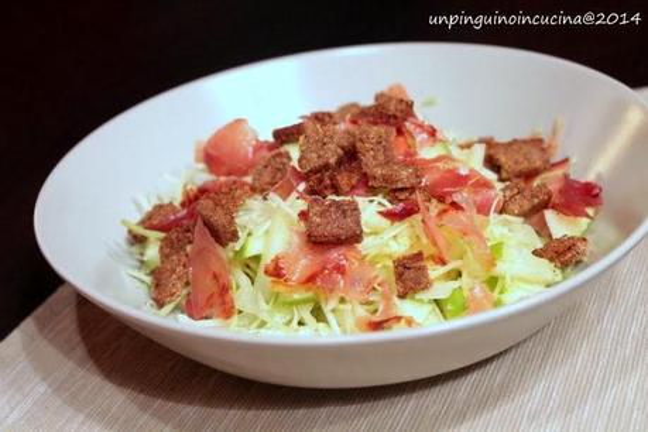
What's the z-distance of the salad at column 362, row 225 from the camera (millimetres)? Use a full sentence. The depth of the salad at column 362, row 225 is 411 millimetres.
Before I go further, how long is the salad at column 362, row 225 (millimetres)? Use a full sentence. From one end to the other, the salad at column 362, row 225 is roughly 168 millimetres.
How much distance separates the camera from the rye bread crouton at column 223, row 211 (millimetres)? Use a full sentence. Measured from the camera, the rye bread crouton at column 223, row 211 is 424 millimetres away.
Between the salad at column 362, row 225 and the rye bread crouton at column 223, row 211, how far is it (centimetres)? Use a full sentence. A straight line from the rye bread crouton at column 223, row 211 to the salad at column 362, row 225 would be 5.1 centimetres long.
